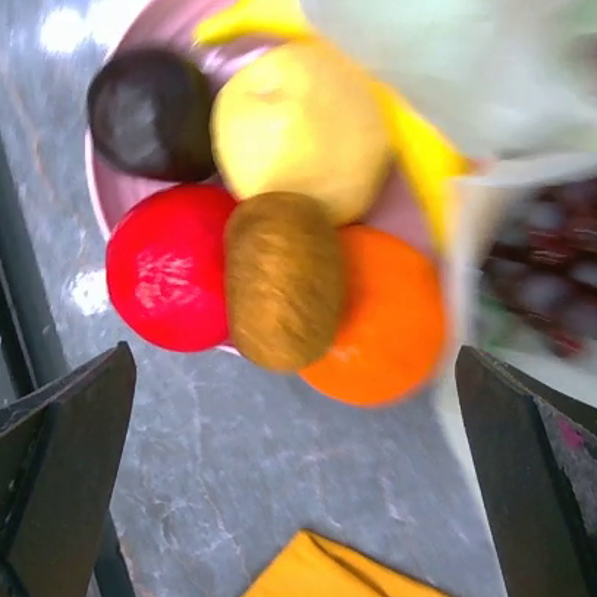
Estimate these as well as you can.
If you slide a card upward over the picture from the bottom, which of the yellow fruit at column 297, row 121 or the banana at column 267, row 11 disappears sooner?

the yellow fruit

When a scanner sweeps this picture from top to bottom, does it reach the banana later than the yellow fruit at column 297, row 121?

no

